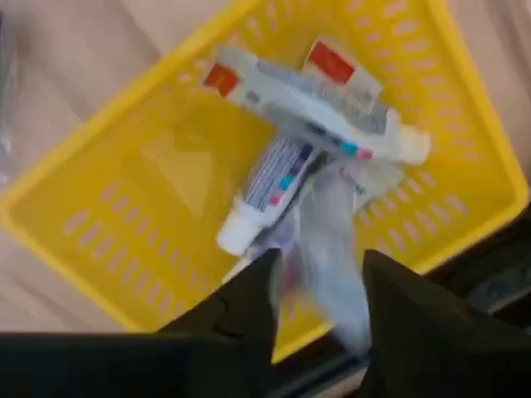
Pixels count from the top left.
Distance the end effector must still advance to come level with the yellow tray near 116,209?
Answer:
4.3 cm
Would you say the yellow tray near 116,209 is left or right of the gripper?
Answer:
left
